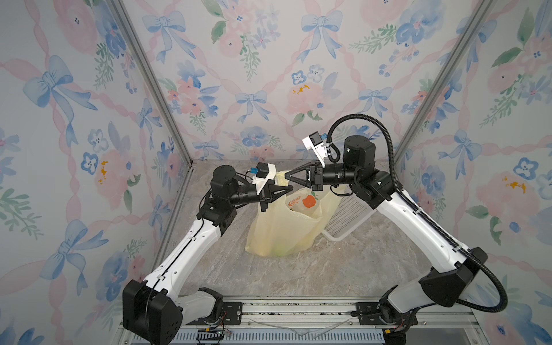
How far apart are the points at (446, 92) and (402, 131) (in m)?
0.260
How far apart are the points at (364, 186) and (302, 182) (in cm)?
15.8
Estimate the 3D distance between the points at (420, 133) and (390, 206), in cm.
79.9
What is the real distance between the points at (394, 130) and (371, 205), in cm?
78.0
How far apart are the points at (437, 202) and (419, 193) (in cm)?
12.3
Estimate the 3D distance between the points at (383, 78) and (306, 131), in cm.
40.7
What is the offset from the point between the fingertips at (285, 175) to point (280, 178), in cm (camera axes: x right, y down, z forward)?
-1.6, 0.9, -0.2
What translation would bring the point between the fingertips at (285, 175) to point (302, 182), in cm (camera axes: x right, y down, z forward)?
4.4, 1.9, -1.8
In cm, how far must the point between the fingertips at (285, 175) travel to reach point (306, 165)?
6.8
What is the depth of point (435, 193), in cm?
95.1
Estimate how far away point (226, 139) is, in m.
1.159
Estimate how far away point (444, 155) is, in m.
0.902
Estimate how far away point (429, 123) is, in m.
0.996
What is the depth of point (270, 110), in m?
1.035
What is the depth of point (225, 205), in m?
0.581
